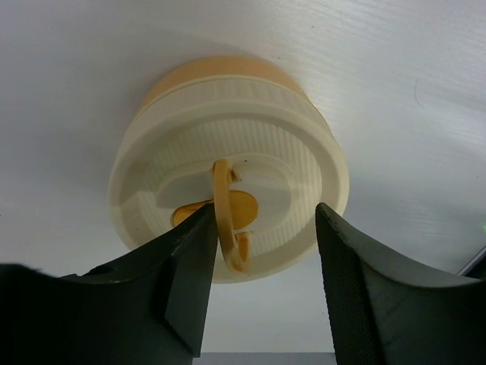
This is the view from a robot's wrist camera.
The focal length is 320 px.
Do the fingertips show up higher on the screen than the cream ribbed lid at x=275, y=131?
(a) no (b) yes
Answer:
(a) no
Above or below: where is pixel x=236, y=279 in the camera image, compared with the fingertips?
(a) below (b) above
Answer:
(a) below
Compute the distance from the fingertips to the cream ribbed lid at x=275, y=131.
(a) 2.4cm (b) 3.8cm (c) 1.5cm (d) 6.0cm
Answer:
(b) 3.8cm
